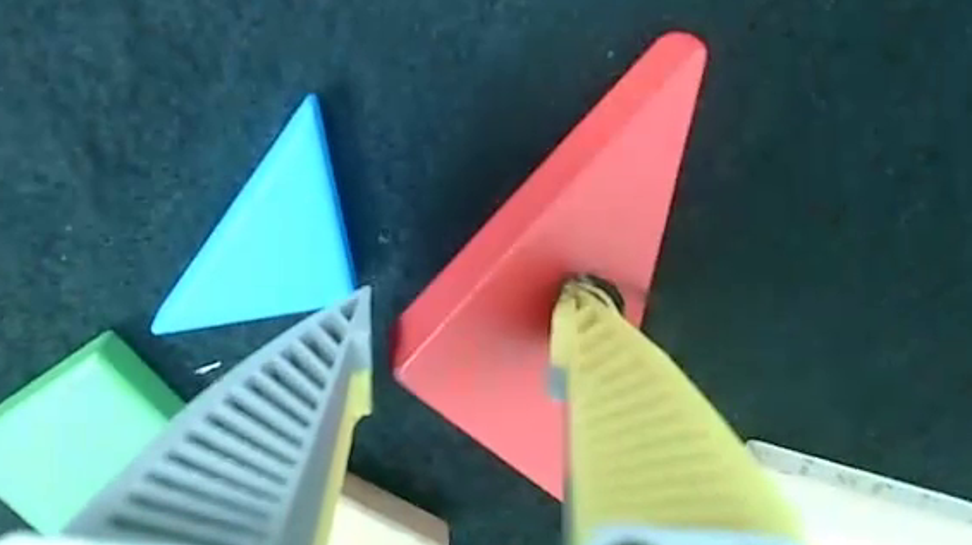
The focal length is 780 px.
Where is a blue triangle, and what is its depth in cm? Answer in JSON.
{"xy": [264, 238], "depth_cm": 11.7}
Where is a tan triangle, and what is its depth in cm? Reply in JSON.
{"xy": [391, 533], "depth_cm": 13.6}
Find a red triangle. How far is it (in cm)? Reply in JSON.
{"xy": [597, 205], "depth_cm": 11.5}
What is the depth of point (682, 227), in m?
0.12
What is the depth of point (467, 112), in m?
0.11
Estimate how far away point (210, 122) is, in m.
0.11
